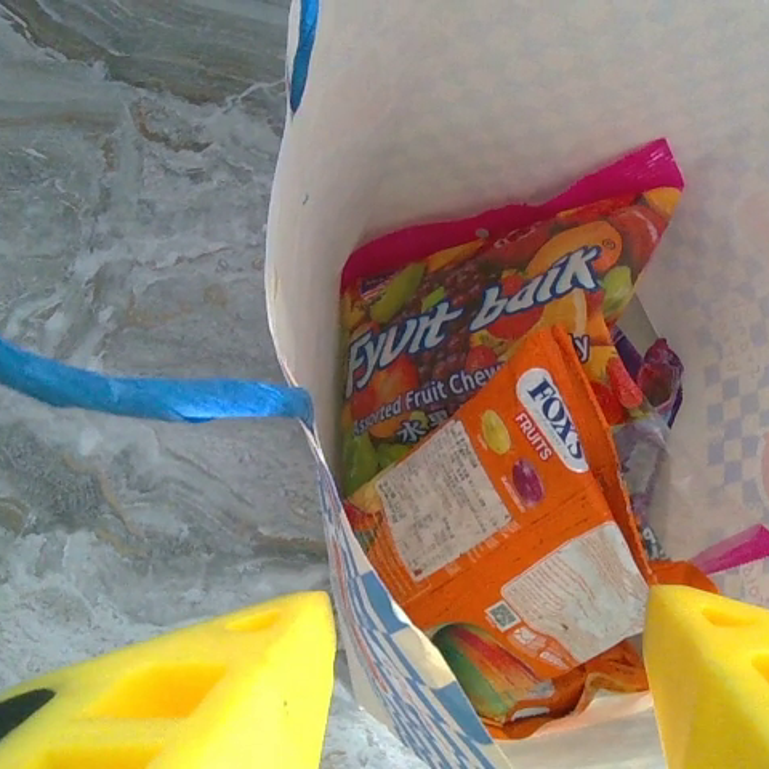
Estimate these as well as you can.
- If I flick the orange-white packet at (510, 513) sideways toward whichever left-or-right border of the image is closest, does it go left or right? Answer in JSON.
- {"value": "right"}
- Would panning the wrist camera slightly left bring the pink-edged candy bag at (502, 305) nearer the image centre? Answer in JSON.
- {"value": "no"}
